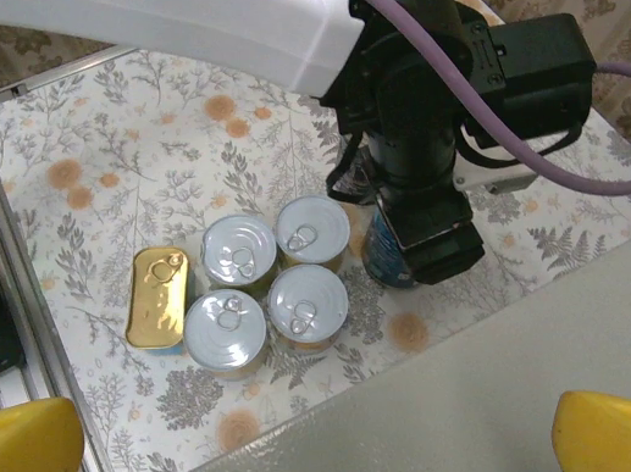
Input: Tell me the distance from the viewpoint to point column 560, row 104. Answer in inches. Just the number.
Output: 10.4
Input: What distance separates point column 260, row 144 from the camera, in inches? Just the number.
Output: 23.1
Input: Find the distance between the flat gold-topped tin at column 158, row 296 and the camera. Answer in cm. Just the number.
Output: 45.0
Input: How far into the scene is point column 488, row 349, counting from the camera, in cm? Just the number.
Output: 14.0
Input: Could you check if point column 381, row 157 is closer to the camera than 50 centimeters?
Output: Yes.
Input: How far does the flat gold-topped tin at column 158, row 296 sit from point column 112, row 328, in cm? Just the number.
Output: 7.8
